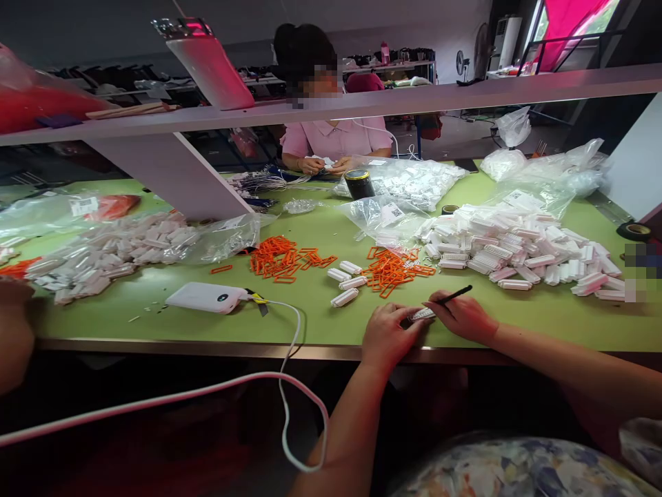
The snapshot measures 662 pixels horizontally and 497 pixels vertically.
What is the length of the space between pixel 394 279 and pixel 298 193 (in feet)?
2.032

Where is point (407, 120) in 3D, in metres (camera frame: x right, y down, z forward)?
(1.348, -3.061, 3.803)

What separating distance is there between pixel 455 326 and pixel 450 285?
0.139 metres

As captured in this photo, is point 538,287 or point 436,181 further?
point 436,181

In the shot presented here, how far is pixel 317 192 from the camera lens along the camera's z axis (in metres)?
0.874

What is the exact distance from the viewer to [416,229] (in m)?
0.538

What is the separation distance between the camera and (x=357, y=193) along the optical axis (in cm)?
59.8

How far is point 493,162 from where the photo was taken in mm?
641

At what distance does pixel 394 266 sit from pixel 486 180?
54.9cm

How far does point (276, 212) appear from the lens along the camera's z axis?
0.839m

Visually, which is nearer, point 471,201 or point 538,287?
point 538,287

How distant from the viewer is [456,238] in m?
0.440

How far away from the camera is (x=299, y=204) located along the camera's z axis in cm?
76.5

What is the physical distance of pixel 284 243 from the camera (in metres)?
0.666

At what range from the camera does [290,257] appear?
618 mm

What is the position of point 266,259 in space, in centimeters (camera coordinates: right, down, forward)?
(-14.6, 3.7, 63.0)

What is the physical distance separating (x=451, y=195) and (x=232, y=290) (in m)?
0.650

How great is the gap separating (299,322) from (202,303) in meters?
0.214

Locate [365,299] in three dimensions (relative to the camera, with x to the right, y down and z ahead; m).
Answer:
(0.069, 0.135, 0.451)

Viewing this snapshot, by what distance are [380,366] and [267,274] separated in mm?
387
